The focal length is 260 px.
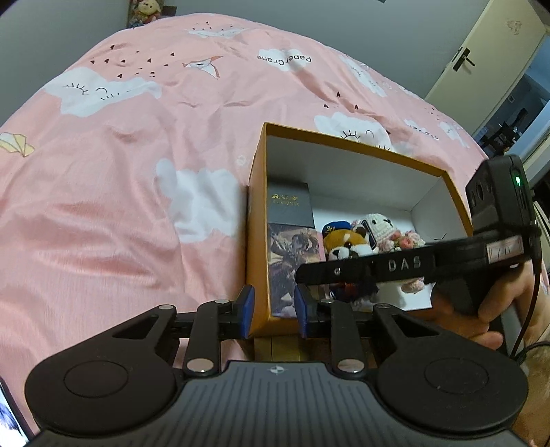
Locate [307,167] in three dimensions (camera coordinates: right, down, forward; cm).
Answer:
(4.2, -8.3, 33.5)

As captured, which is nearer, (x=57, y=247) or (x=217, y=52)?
(x=57, y=247)

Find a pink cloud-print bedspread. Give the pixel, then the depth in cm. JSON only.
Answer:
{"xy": [138, 172], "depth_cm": 25.0}

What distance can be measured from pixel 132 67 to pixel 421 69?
2.205 metres

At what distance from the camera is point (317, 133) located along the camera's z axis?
0.290 metres

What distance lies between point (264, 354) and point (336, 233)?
0.160m

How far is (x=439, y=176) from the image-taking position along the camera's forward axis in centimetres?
35.0

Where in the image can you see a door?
(481, 52)

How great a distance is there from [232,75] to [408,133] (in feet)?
1.377

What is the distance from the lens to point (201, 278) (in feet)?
0.831

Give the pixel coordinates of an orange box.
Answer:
(256,220)

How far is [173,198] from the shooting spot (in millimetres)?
274

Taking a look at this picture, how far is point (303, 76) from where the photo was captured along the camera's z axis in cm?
62.7

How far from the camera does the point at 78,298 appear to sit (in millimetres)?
117

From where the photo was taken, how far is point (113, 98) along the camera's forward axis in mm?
316

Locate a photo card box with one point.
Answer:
[292, 261]

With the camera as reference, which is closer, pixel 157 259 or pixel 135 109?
pixel 157 259

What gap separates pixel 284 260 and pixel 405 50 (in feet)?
7.341

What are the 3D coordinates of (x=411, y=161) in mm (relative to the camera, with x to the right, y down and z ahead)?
(196, -99, 325)

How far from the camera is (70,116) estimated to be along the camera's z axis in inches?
9.67

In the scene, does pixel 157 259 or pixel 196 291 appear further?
pixel 196 291
